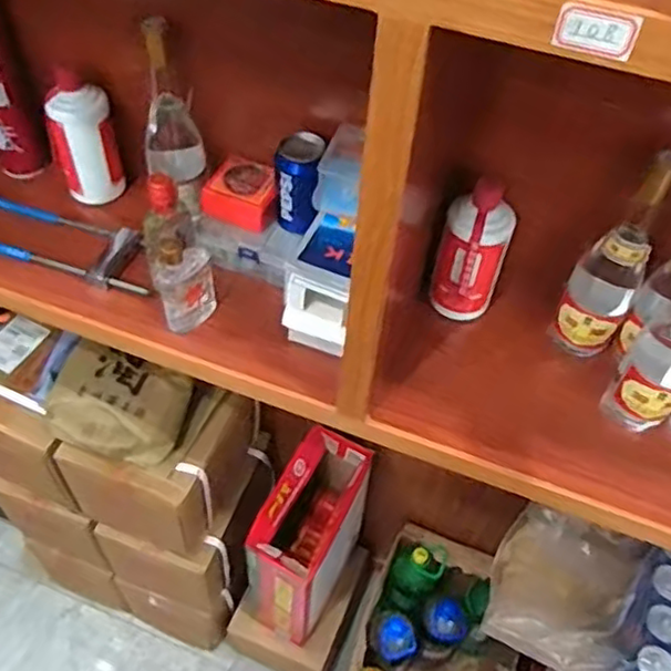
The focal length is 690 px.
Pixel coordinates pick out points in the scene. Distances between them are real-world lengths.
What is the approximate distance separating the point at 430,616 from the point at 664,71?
1214mm

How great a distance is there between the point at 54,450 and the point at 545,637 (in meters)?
0.803

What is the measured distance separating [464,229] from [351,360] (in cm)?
20.5

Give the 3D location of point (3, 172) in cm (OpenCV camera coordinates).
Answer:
(-47.3, -23.3, 98.7)

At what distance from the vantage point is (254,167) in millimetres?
870

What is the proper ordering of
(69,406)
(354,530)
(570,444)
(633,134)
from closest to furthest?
(633,134) < (570,444) < (69,406) < (354,530)

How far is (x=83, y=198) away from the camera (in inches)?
37.64

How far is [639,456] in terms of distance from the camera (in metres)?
0.781

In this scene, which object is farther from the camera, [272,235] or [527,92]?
[272,235]

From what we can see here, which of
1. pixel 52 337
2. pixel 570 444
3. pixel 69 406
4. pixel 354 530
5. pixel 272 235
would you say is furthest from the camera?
pixel 354 530

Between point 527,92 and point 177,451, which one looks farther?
point 177,451

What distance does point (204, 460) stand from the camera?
43.65 inches

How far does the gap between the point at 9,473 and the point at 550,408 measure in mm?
937

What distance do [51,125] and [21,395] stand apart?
1.633 ft

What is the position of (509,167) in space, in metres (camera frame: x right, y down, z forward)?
(0.189, -0.182, 0.752)

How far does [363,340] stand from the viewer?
65.4 centimetres

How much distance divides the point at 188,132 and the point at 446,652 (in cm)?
117.4

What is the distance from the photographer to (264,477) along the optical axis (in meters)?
1.412

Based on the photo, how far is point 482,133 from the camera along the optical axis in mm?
726

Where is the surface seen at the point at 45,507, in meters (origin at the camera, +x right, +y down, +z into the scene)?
(-0.538, 0.320, 1.287)

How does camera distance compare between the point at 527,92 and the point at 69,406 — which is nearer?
the point at 527,92

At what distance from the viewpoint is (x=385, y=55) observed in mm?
441

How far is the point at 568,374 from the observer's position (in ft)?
2.747
